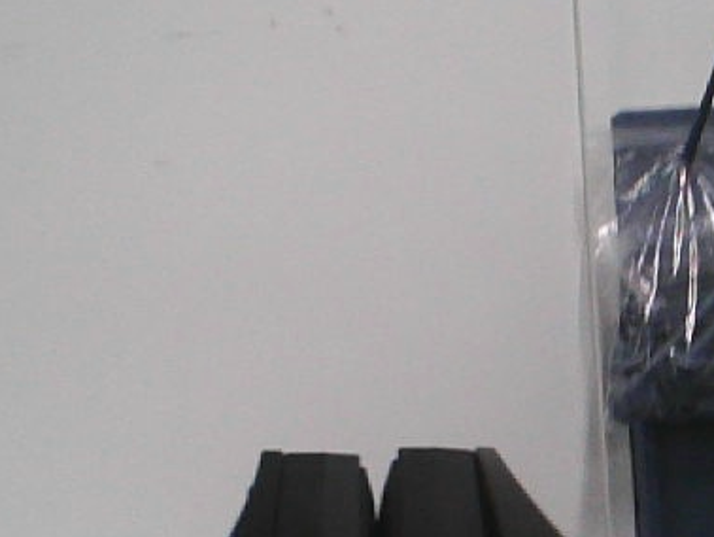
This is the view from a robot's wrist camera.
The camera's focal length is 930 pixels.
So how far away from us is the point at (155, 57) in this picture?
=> That's 88.0 cm.
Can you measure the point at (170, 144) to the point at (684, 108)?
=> Estimated: 47.7 cm.
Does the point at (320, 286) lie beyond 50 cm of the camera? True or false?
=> true
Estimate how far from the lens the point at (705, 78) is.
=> 87.9 cm from the camera.
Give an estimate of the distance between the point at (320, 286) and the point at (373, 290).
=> That's roughly 5.0 cm.
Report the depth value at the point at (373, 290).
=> It's about 87.6 cm away.
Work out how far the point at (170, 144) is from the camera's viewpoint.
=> Close to 87.8 cm.
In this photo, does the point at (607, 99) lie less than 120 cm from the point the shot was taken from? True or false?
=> true
